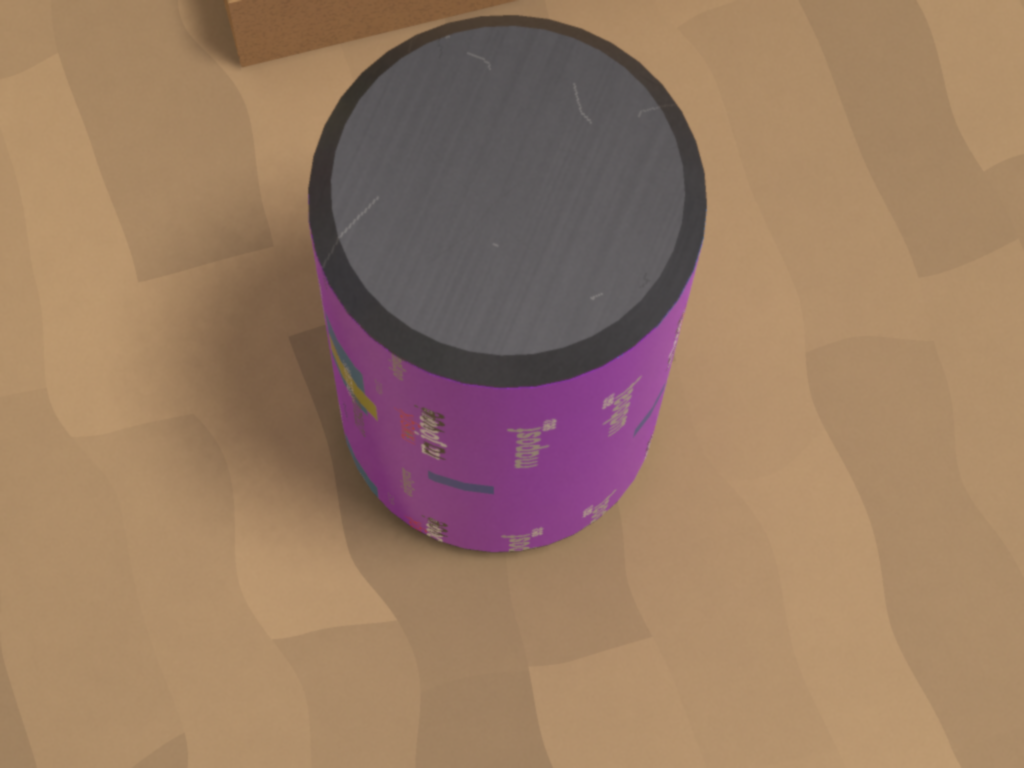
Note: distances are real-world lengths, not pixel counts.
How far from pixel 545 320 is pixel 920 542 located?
0.482 feet

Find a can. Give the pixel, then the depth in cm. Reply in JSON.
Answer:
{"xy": [504, 274], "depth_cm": 40.1}

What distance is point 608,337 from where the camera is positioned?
1.311 feet

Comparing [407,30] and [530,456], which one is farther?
[407,30]

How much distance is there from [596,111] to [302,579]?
0.14 m

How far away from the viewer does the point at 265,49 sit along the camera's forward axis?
538 millimetres

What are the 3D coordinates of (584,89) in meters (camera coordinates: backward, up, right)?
(-0.411, 0.049, 0.012)

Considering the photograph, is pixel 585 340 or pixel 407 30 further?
pixel 407 30

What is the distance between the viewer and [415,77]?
411 millimetres

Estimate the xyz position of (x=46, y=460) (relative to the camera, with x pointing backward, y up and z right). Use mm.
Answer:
(-517, -16, -97)

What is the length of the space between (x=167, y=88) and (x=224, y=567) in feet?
0.36

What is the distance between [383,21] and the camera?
0.54 m

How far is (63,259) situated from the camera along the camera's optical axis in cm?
53.0

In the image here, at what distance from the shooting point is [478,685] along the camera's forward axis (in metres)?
0.50

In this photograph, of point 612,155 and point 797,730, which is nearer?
point 612,155

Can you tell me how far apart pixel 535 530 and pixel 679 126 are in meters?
0.11

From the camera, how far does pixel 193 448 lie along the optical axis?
51.8cm

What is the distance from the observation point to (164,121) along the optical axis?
540 mm
